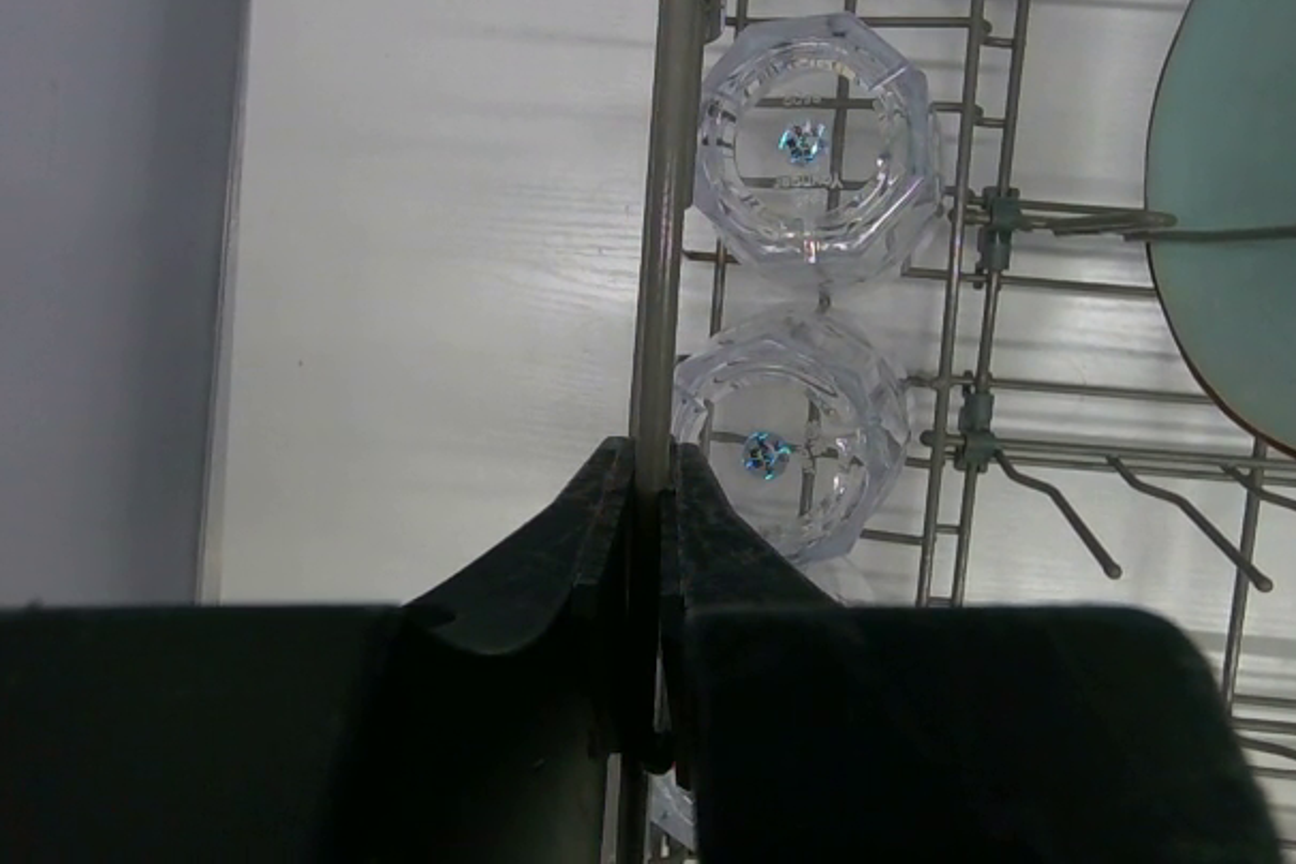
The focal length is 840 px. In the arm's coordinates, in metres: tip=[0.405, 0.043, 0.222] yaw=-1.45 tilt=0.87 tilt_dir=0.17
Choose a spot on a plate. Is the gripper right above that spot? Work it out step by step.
Plate: at (1254, 146)
Going straight down, the gripper lands at: (678, 412)
Offset right in the image ~ 0.178 m
Offset up in the image ~ 0.081 m
Image right, in the arm's axes = (cos(yaw), sin(yaw)) = (cos(-1.45), sin(-1.45)) = (0.121, -0.993)
Image up, in the arm's axes = (-sin(yaw), cos(yaw)) = (0.993, 0.121)
Move = offset right * image right + offset up * image up = 0.178 * (0.121, -0.993) + 0.081 * (0.993, 0.121) = (0.102, -0.167) m
Goal = tip + move = (0.405, 0.043) + (0.102, -0.167) = (0.507, -0.124) m
Distance to move = sqrt(0.102**2 + (-0.167)**2) = 0.196 m
Lined up (within 0.02 m)? 0.196 >= 0.02, so no
